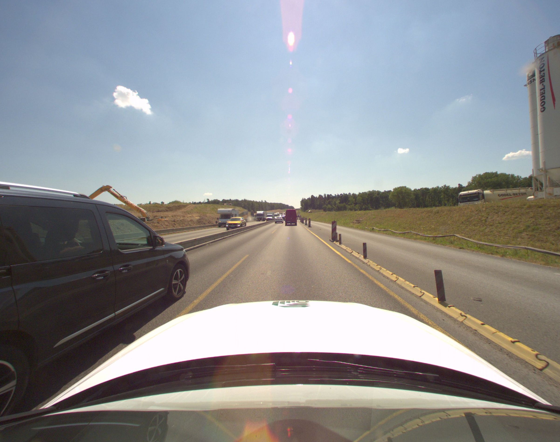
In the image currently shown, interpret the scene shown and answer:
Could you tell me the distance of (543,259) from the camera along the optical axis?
25.3 ft

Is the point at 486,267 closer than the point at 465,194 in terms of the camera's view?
Yes

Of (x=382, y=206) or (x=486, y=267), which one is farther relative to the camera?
(x=382, y=206)

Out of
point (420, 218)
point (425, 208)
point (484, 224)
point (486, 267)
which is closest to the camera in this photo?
point (486, 267)

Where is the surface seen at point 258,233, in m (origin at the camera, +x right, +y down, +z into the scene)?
(-1.99, 1.12, 21.37)

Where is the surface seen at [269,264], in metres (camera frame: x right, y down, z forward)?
(-0.34, 1.37, 7.37)

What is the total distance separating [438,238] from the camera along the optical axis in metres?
13.7

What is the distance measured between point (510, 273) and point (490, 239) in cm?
871

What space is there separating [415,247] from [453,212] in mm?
11343

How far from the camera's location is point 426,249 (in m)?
9.89

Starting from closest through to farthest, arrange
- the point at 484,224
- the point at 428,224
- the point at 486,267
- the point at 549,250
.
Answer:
the point at 486,267 → the point at 549,250 → the point at 484,224 → the point at 428,224

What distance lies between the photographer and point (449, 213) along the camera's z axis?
18.8 m

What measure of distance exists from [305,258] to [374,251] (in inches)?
133

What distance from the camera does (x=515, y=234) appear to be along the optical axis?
446 inches

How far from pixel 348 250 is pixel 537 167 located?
111 feet

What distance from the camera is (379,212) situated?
3479 cm

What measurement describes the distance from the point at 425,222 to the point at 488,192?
20.6m

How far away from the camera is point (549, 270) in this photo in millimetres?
5937

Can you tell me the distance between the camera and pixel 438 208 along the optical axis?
2058cm

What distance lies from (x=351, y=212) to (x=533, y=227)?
1766 inches

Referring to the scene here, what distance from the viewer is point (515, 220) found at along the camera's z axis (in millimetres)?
12331

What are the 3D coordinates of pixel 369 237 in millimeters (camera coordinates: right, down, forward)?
(6203, 1127, 15573)
